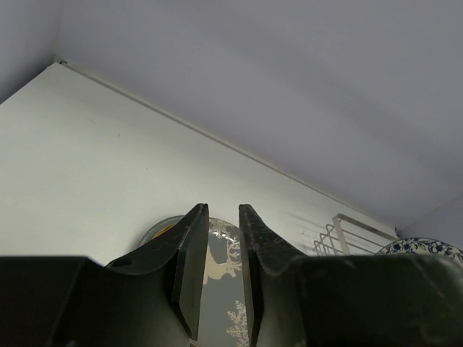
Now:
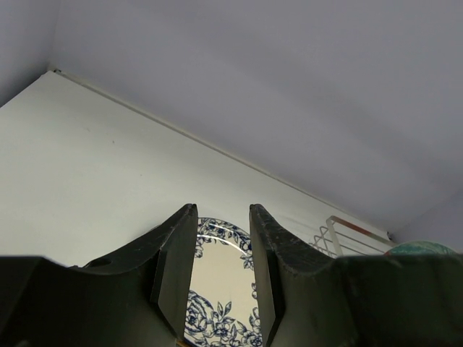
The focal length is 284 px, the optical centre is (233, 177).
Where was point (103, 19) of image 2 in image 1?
[108, 9]
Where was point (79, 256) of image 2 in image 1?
[83, 251]
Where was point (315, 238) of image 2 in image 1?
[320, 236]
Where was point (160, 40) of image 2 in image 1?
[166, 32]
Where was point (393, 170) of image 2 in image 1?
[403, 167]
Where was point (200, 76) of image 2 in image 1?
[207, 68]
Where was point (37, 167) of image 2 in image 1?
[42, 160]
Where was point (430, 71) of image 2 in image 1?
[446, 64]
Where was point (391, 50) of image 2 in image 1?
[405, 42]
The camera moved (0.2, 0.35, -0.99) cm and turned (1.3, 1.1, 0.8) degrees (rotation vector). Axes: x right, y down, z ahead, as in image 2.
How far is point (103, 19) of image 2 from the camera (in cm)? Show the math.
Same point in image 1: (108, 9)
Lens distortion: small
Without the rotation = (108, 9) rotated by (-1.3, -1.1, -0.8) degrees = (101, 18)
Disparity in x = 101 - 103 = -2 px, too small to triangulate
Depth by eye ≈ 56.6 cm
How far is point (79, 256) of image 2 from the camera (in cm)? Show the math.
Same point in image 1: (83, 251)
Lens distortion: small
Without the rotation = (83, 251) rotated by (-1.3, -1.1, -0.8) degrees = (76, 261)
Disparity in y = 261 - 256 = 5 px, too small to triangulate
Depth by eye ≈ 37.7 cm
